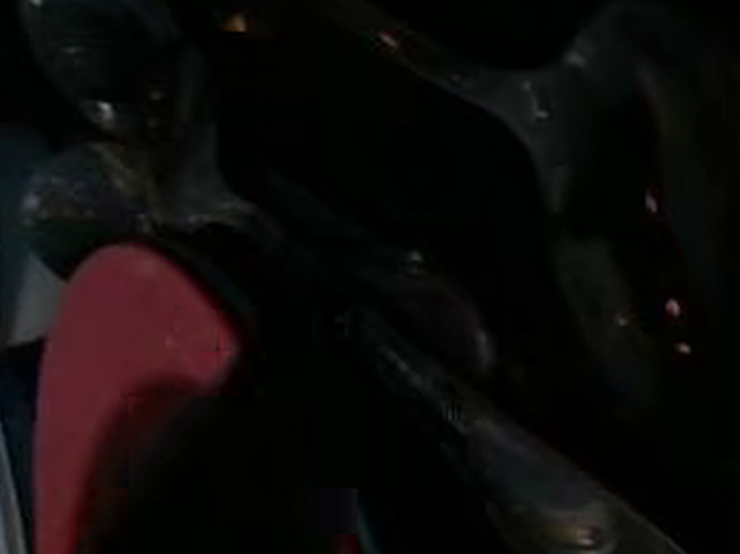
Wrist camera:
### From where this photo was taken, how far away is pixel (x=207, y=301)?
0.209 m.

### Depth reading at pixel (x=372, y=321)?
0.185 m.

### I need to know: is pixel (x=38, y=29) over 0.67 m from the camera?
No.

### Which one is closer up, pixel (x=392, y=309) or pixel (x=472, y=481)?
Pixel (x=472, y=481).

### Depth estimate for pixel (x=164, y=275), please.
0.230 m.

### I'd like to know the distance between pixel (x=395, y=295) and pixel (x=372, y=321).
0.006 m.

### How far is pixel (x=395, y=295) from where the picture was taken?
0.188 m.

